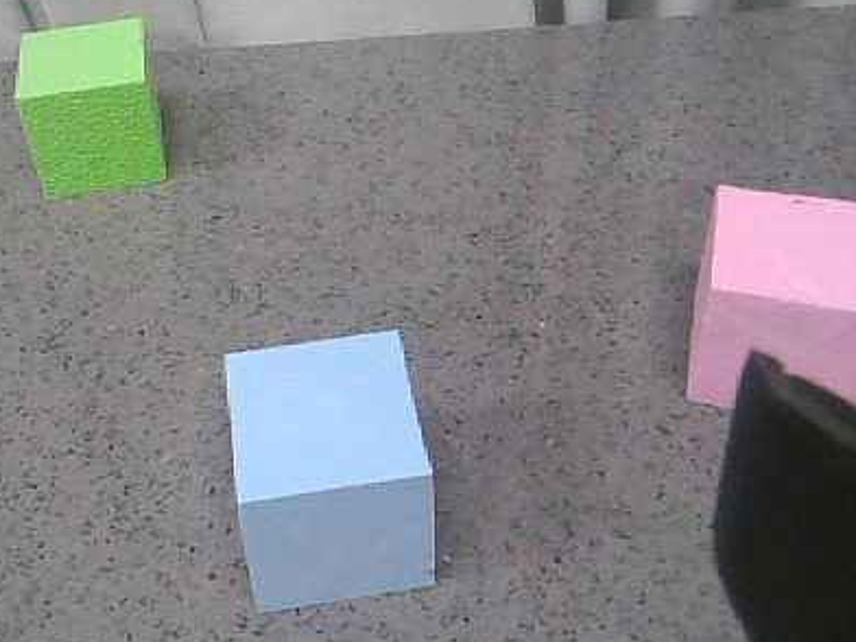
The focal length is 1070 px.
The maximum extent of the smoother blue block seen at 337,505 is roughly 0.082 metres.
The estimated depth of the smoother blue block seen at 337,505 from the camera is 0.320 metres.
From the image, the width of the green cube is estimated at 0.062 metres.
Measured across, the smoother blue block seen at 337,505 comes to 0.057 metres.
